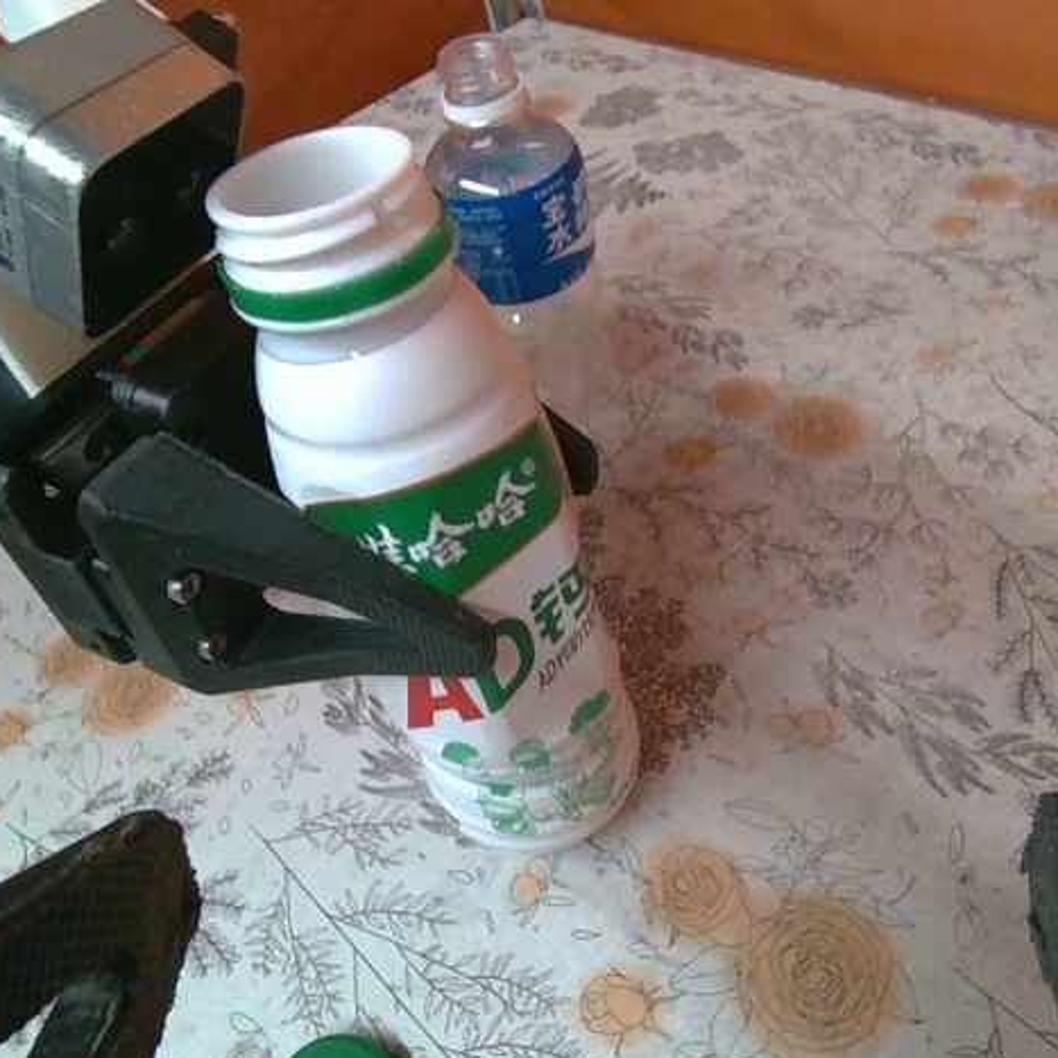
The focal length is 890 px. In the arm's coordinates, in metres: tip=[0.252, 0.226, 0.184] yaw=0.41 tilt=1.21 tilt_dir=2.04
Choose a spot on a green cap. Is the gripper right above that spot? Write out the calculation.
Green cap: pixel (329, 1052)
Where the gripper would land: below the picture
Offset right in the picture ≈ -0.106 m
Offset up in the picture ≈ 0.021 m
Picture right, in the arm's axes = (cos(yaw), sin(yaw)) = (cos(0.41), sin(0.41)) = (0.917, 0.399)
Picture up, in the arm's axes = (-sin(yaw), cos(yaw)) = (-0.399, 0.917)
Move = offset right · picture right + offset up · picture up = -0.106 · (0.917, 0.399) + 0.021 · (-0.399, 0.917) = (-0.106, -0.023) m
New position = tip + move = (0.252, 0.226) + (-0.106, -0.023) = (0.146, 0.203) m
Distance to move = √((-0.106)² + (-0.023)²) = 0.108 m
Lined up (within 0.02 m)? 0.108 ≥ 0.02, so no
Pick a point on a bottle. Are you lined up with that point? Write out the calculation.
Bottle: pixel (411, 440)
Where the gripper would land: below the picture
Offset right in the picture ≈ -0.035 m
Offset up in the picture ≈ 0.080 m
Picture right, in the arm's axes = (cos(yaw), sin(yaw)) = (cos(0.41), sin(0.41)) = (0.917, 0.399)
Picture up, in the arm's axes = (-sin(yaw), cos(yaw)) = (-0.399, 0.917)
Move = offset right · picture right + offset up · picture up = -0.035 · (0.917, 0.399) + 0.080 · (-0.399, 0.917) = (-0.064, 0.059) m
New position = tip + move = (0.252, 0.226) + (-0.064, 0.059) = (0.188, 0.285) m
Distance to move = √((-0.064)² + 0.059²) = 0.087 m
Lined up (within 0.02 m)? 0.087 ≥ 0.02, so no
